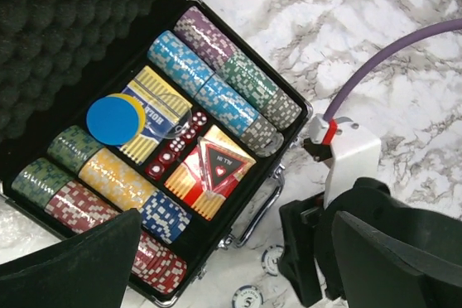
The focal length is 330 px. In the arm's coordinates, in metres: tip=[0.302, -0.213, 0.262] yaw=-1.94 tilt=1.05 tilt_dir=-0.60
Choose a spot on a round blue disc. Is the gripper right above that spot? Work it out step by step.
Round blue disc: pixel (113, 121)
Spot straight below the gripper: (175, 220)
Gap right in the image ≈ -0.064 m
Gap up in the image ≈ 0.101 m
Image right, in the arm's axes = (cos(yaw), sin(yaw)) = (cos(-1.94), sin(-1.94)) = (-0.361, -0.933)
Image up, in the arm's axes = (-sin(yaw), cos(yaw)) = (0.933, -0.361)
Move = gap right * image right + gap up * image up = -0.064 * (-0.361, -0.933) + 0.101 * (0.933, -0.361) = (0.117, 0.023) m
New position = tip + move = (0.302, -0.213) + (0.117, 0.023) = (0.419, -0.190) m
Length of the move = sqrt(0.117^2 + 0.023^2) = 0.119 m
Lined up (within 0.02 m)? 0.119 >= 0.02, so no
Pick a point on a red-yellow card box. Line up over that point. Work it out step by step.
Red-yellow card box: pixel (214, 170)
Spot straight below the gripper: (175, 220)
Gap right in the image ≈ 0.044 m
Gap up in the image ≈ 0.056 m
Image right, in the arm's axes = (cos(yaw), sin(yaw)) = (cos(-1.94), sin(-1.94)) = (-0.361, -0.933)
Image up, in the arm's axes = (-sin(yaw), cos(yaw)) = (0.933, -0.361)
Move = gap right * image right + gap up * image up = 0.044 * (-0.361, -0.933) + 0.056 * (0.933, -0.361) = (0.036, -0.061) m
New position = tip + move = (0.302, -0.213) + (0.036, -0.061) = (0.338, -0.274) m
Length of the move = sqrt(0.036^2 + (-0.061)^2) = 0.071 m
Lined up already (within 0.02 m)? 0.071 >= 0.02, so no
